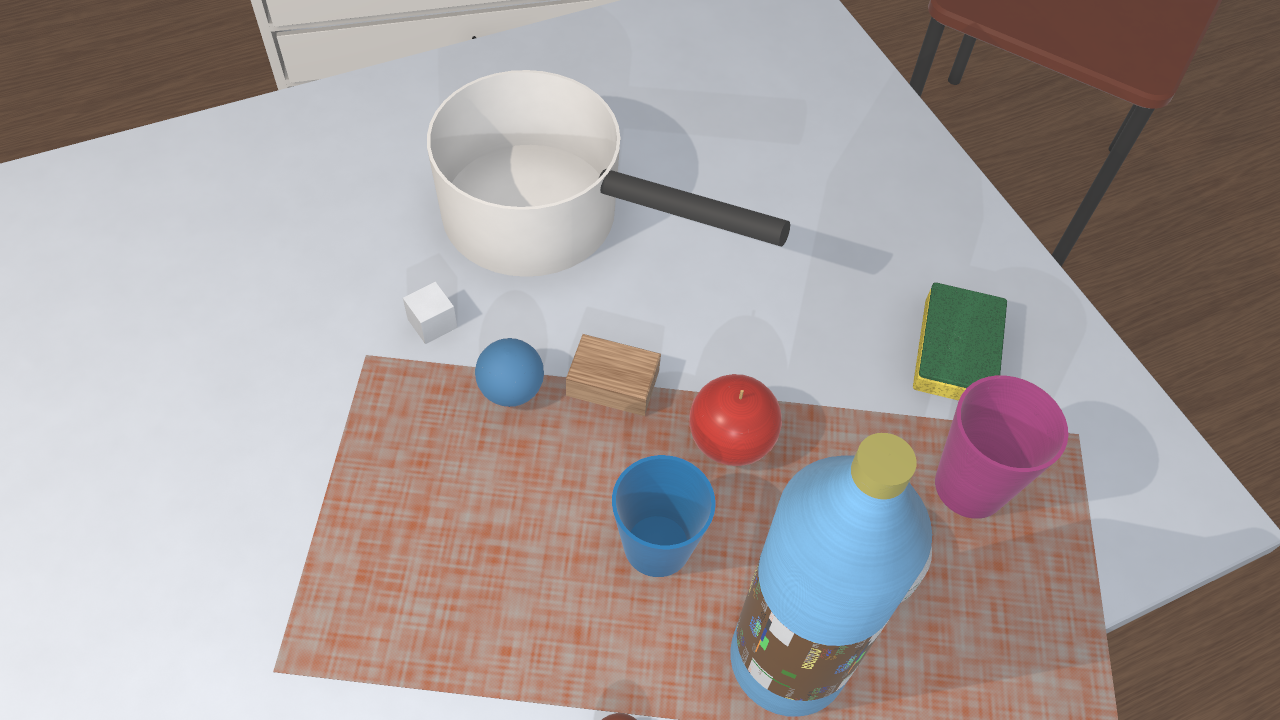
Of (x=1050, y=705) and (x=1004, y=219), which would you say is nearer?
(x=1050, y=705)

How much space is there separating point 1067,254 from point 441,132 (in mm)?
1537

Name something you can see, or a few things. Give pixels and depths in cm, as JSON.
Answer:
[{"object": "cup", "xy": [1003, 435], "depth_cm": 87.2}, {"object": "bottle", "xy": [830, 575], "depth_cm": 58.7}]

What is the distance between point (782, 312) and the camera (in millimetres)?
984

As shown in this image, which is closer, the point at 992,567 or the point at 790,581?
the point at 790,581

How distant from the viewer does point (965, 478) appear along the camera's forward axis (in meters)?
0.83

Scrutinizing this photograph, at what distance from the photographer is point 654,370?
2.978ft

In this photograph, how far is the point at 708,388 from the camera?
2.841 feet

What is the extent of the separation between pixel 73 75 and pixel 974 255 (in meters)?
2.10

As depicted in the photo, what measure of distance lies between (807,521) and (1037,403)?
1.064 feet

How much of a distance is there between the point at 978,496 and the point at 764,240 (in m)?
0.26

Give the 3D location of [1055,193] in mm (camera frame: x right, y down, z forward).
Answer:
(874, -350, 2289)

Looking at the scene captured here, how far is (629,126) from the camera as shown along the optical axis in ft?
3.62

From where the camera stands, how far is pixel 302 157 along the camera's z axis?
3.482 ft

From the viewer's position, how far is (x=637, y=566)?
2.720ft

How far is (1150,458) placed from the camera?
3.007 feet

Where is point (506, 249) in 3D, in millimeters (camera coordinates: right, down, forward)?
(-118, -98, 960)

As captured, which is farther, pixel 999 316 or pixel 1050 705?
pixel 999 316
